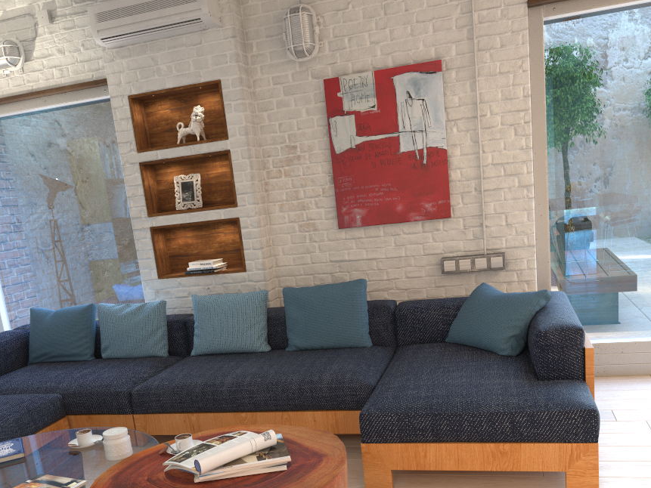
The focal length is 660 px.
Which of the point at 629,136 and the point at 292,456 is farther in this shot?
the point at 629,136

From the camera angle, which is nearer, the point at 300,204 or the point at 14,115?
the point at 300,204

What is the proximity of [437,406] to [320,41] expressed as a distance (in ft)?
8.58

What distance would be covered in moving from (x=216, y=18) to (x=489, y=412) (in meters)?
2.98

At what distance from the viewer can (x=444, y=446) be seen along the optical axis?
279 centimetres

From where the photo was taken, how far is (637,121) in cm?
414

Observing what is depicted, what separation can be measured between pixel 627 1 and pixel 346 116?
5.61ft

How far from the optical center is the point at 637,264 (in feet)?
13.8

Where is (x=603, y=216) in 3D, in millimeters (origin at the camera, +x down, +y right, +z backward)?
(-160, 1728, -4223)

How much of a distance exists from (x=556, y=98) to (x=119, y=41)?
278 centimetres

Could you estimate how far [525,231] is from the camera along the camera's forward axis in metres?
4.25

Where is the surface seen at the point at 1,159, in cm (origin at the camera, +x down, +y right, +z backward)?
(-65, -253, -527)

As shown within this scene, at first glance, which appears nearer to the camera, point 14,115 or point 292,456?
point 292,456

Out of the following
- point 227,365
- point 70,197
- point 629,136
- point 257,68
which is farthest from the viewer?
point 70,197

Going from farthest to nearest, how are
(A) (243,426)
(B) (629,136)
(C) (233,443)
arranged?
(B) (629,136) > (A) (243,426) > (C) (233,443)

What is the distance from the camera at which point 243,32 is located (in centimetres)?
457

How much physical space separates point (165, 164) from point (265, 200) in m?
0.79

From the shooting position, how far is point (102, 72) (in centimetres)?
487

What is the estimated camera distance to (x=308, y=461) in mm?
2234

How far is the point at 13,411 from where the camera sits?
3.45 meters

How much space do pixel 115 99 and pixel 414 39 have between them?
6.65 feet

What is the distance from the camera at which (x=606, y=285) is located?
167 inches

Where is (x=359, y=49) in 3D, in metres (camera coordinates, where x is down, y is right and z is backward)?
(-1.20, 0.21, -4.41)
